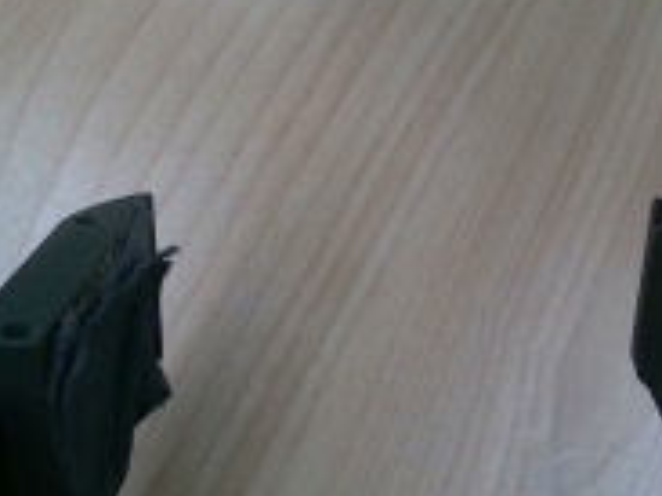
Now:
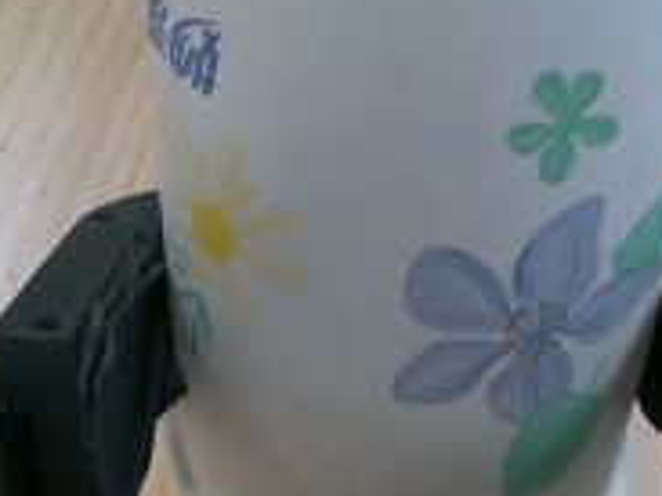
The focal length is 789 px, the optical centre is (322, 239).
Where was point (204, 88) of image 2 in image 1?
moved
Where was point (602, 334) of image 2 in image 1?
moved
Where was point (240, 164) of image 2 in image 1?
moved
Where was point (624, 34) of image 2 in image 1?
out of view
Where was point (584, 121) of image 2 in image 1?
out of view
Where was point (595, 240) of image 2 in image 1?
moved
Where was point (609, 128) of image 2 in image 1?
out of view
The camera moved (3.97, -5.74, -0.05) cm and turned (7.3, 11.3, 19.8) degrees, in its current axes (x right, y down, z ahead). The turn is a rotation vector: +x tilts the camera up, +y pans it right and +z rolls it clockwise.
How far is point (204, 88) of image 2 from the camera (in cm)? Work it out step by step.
Match in image 1: it moved, so can't triangulate
Estimated depth ~ 6.7 cm
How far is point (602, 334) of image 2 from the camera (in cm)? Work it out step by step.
Match in image 1: it moved, so can't triangulate
Estimated depth ~ 7.5 cm
